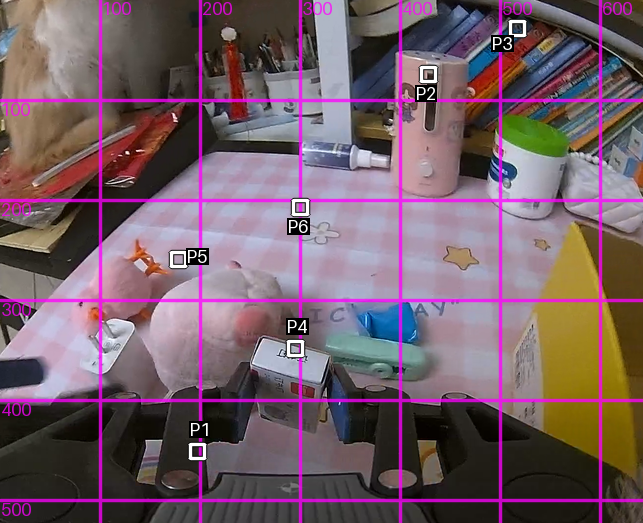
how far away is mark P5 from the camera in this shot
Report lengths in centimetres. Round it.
36 centimeters.

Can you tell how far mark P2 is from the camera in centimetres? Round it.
34 centimeters.

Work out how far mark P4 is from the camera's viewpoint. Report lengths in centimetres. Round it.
13 centimeters.

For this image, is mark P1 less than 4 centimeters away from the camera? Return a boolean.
False

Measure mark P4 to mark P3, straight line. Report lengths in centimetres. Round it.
55 centimeters.

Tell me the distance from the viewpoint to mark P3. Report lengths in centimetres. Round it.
40 centimeters.

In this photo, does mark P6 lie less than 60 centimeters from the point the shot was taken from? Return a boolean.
True

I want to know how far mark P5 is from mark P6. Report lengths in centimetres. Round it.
15 centimeters.

